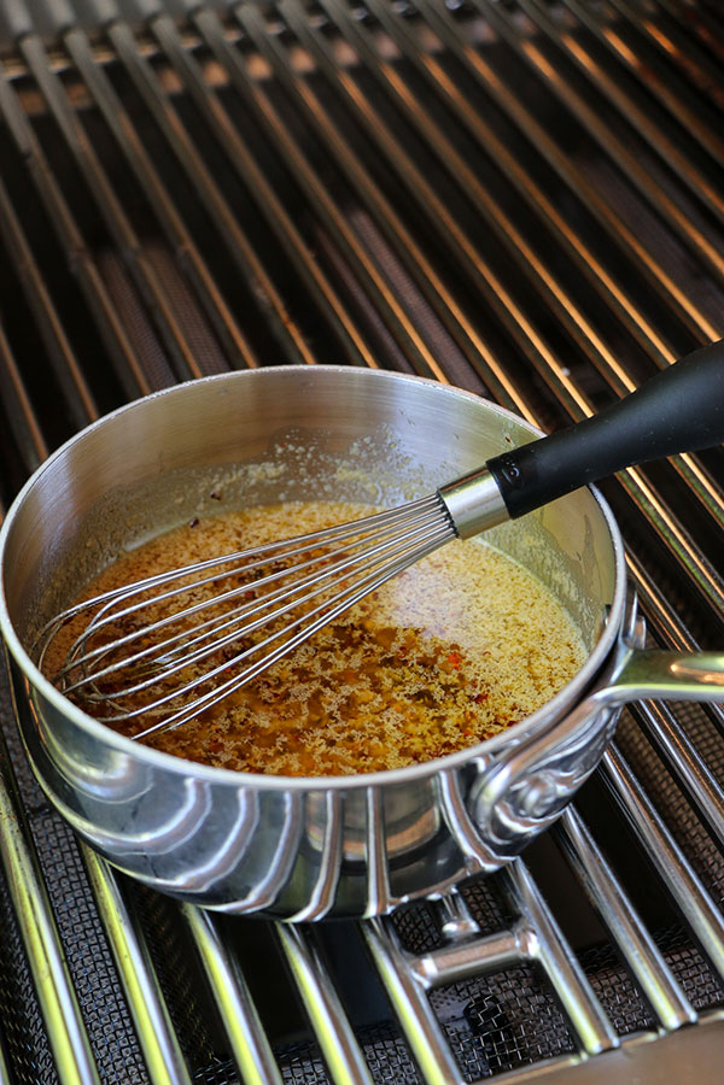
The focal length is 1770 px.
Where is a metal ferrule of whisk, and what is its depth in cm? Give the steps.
Position in the image: (474, 503)
Endpoints: (463, 475), (484, 531)
Apparent size = sqrt((484 - 463)^2 + (531 - 475)^2) = 60 px
Actual size ≈ 1.7 cm
Distance from the camera = focal length * actual size / apparent size = 1770 * 1.7 / 60 = 50.1 cm
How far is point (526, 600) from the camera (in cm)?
56.7
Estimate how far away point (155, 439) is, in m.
0.57
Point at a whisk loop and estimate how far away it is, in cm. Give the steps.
Position in the image: (229, 614)
Endpoints: (63, 690), (450, 520)
Apparent size = sqrt((450 - 63)^2 + (690 - 520)^2) = 423 px
Actual size ≈ 12.6 cm
Distance from the camera = focal length * actual size / apparent size = 1770 * 12.6 / 423 = 52.7 cm
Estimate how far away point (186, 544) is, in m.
0.60
